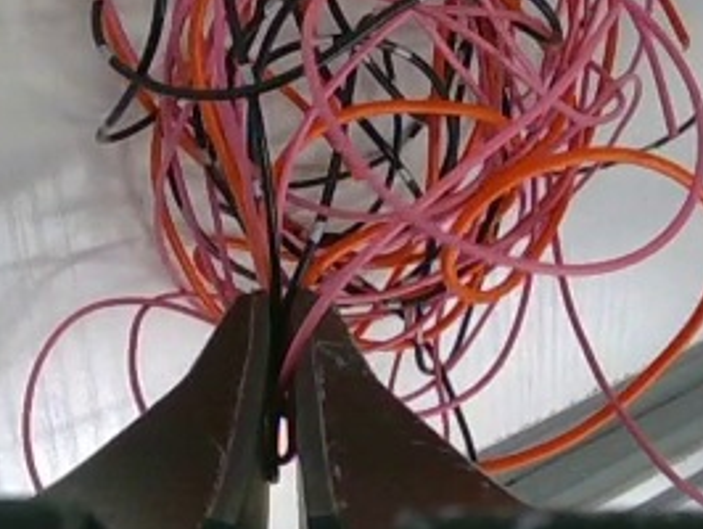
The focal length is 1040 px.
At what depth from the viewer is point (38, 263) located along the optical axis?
17.4 cm

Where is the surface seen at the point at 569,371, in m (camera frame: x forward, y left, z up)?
(0.276, -0.055, -0.029)

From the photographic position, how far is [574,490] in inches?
11.78

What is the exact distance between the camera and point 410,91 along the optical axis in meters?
0.194

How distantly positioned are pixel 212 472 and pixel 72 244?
103mm

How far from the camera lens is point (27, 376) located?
181 mm

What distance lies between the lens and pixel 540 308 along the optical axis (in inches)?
10.23

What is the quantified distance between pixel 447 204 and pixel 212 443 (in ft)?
0.282

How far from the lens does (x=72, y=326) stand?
0.183 m

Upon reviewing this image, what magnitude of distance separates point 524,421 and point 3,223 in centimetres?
15.5

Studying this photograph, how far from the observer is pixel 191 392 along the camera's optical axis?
0.103 m

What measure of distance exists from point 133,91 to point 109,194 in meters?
0.019

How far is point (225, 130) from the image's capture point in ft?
0.500

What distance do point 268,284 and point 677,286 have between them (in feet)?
0.587

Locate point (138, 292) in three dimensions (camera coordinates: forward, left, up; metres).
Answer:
(0.188, 0.041, -0.006)

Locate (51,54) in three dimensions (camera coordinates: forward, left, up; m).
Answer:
(0.161, 0.050, 0.034)

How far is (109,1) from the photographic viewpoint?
0.160m
